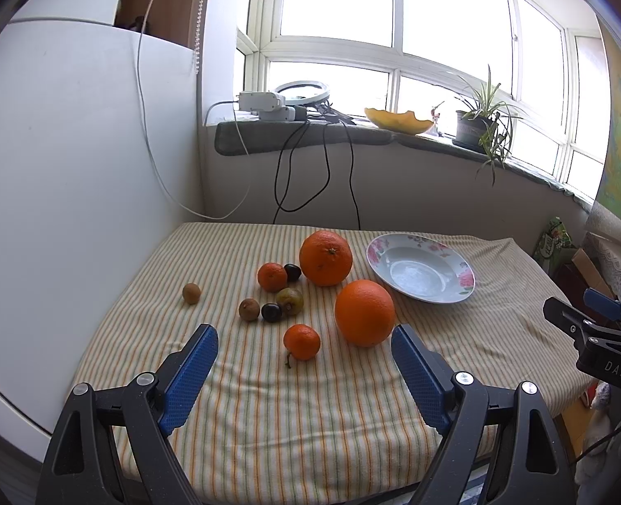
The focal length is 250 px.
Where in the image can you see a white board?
[84,170]

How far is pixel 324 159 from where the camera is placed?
56.3cm

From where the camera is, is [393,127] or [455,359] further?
[393,127]

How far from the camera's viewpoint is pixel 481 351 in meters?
0.25

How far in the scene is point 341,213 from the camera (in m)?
0.64

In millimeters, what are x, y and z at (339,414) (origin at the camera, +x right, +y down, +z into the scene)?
(27, 143, 190)

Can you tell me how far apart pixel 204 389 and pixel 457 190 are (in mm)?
720

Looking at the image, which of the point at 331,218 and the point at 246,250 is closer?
the point at 246,250

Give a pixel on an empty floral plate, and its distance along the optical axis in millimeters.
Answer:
[419, 267], 392 millimeters

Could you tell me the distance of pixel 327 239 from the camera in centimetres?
32.9

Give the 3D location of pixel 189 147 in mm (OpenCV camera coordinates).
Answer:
(-277, -245, 500)

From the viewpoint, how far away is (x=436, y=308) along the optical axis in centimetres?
32.0

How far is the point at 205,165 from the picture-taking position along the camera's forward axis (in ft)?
1.87

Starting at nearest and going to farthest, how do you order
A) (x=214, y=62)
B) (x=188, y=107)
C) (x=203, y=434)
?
(x=203, y=434) < (x=188, y=107) < (x=214, y=62)

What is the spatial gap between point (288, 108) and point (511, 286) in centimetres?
62.3

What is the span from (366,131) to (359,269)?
348mm

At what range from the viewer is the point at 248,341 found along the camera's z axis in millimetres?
259

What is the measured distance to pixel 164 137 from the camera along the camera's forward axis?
38.5 centimetres

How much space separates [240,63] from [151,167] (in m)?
0.93
